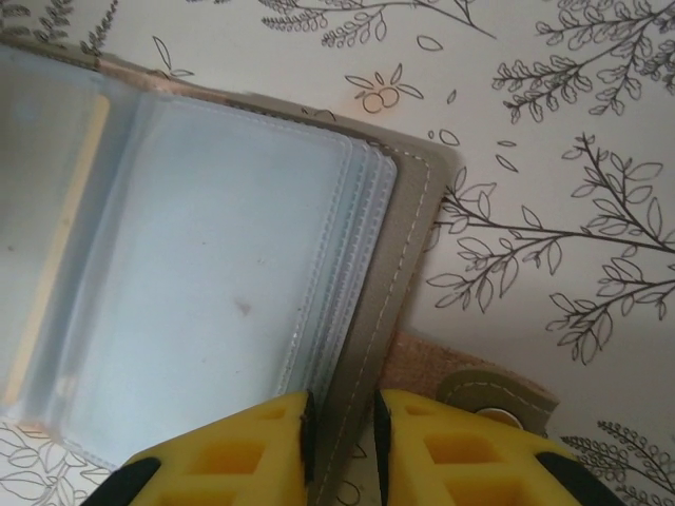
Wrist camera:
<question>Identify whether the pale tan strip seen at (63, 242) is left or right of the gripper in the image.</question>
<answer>left</answer>
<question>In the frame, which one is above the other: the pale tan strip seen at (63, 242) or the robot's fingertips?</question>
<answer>the pale tan strip seen at (63, 242)</answer>
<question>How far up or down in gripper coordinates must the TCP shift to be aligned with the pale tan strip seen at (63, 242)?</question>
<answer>up by 2.9 cm</answer>
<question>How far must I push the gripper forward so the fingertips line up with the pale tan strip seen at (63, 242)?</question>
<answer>2.9 cm</answer>
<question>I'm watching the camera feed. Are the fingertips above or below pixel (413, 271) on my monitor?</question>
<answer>below</answer>
